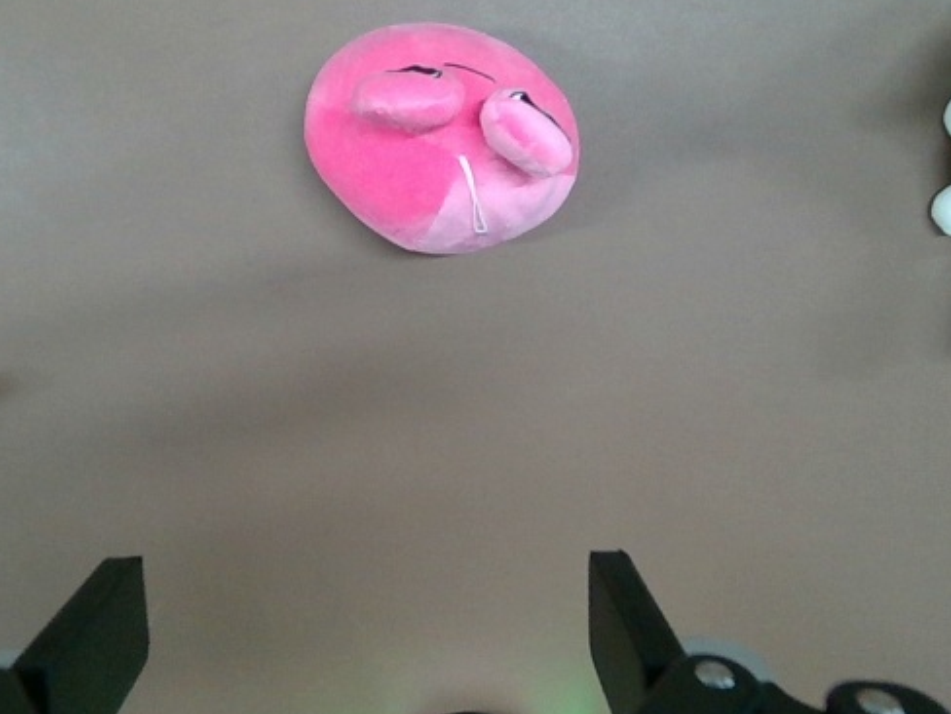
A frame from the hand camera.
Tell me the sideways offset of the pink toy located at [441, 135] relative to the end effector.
From here, 1.1 in right.
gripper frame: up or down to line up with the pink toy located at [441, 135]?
Move the gripper up.
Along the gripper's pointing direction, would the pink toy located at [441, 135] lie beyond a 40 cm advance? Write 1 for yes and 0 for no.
0
